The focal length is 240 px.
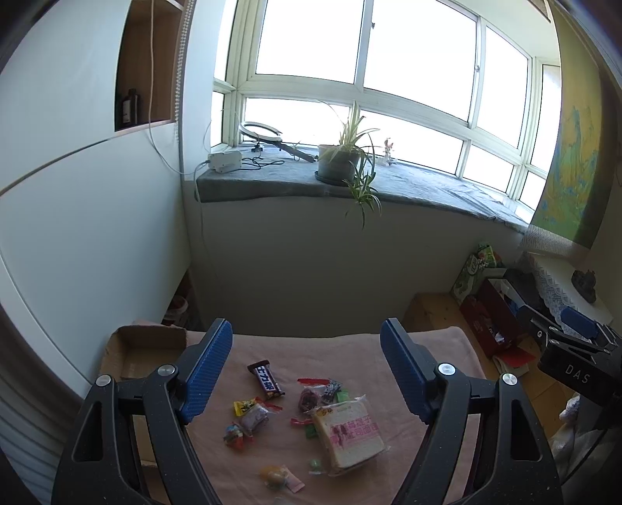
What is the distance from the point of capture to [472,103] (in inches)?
44.56

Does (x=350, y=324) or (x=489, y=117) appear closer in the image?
(x=350, y=324)

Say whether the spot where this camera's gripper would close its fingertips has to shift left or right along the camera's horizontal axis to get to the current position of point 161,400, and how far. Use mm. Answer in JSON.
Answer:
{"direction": "left", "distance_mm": 47}

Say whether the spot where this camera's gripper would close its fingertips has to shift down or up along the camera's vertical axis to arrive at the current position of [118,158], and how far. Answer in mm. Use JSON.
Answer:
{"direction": "up", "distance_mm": 232}

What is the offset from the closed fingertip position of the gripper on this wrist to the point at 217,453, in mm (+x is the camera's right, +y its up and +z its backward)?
(-135, -262, -122)

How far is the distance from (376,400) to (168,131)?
807 millimetres

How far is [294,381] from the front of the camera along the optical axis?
38.7 cm

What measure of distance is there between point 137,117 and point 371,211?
0.80 metres

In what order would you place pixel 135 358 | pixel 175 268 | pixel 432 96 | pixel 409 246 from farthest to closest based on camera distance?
pixel 432 96, pixel 409 246, pixel 175 268, pixel 135 358

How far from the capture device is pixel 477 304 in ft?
2.73

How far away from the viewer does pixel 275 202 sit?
2.372ft

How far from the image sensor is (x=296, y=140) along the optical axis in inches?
51.75

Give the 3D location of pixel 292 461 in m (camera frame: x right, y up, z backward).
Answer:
(-0.020, -0.307, -0.261)

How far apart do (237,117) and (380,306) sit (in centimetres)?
127.0

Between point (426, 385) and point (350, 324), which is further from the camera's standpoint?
point (350, 324)

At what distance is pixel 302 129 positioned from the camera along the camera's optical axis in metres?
1.29

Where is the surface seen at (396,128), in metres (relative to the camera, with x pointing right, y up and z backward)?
(0.573, 0.825, -1.286)

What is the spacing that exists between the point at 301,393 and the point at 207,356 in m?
0.34

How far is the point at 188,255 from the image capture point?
802 mm

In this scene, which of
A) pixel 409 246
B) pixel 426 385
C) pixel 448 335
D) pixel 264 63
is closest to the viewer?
pixel 426 385

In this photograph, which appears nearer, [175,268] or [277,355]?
[277,355]

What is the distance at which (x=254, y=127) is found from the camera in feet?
3.80

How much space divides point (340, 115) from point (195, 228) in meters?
1.07

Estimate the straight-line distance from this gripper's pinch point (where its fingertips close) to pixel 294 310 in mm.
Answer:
865

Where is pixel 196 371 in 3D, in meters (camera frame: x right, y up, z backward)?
(-0.041, -0.042, -0.075)

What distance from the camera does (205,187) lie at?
679mm

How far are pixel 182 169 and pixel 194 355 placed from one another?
2.413 ft
